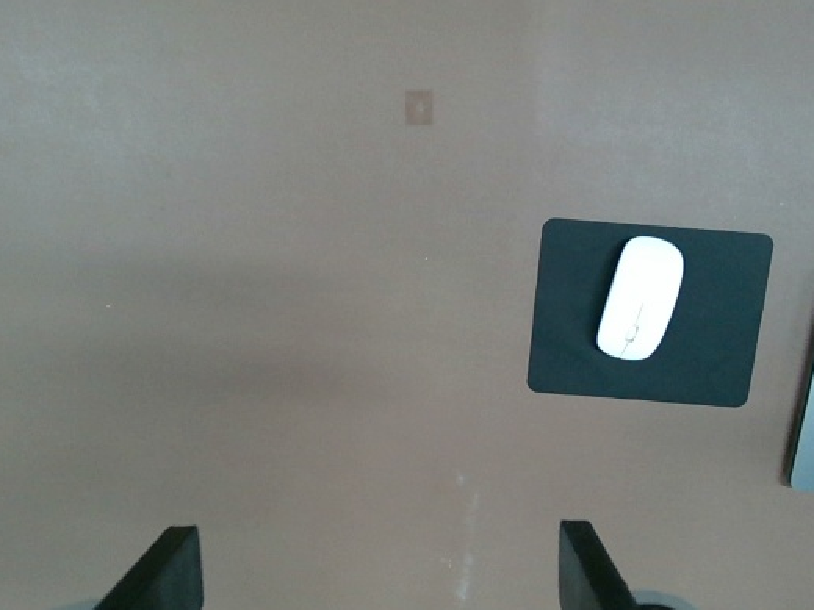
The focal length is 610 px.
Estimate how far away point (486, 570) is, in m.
0.607
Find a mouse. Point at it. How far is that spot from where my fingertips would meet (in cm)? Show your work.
Where the fingertips would meet: pixel (383, 534), depth ~ 16.4 cm
Mouse: pixel (644, 291), depth ~ 53.4 cm
Ahead = object depth - fingertip depth = 53.4 - 16.4 = 37.0 cm
Right of the fingertips ~ 20.7 cm
Down from the fingertips ~ -7.4 cm
Straight-line distance = sqrt(ahead**2 + right**2 + down**2) = sqrt(37.0**2 + 20.7**2 + (-7.4)**2) = 43.0 cm
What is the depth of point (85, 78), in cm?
54.1
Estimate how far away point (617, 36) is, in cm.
51.8
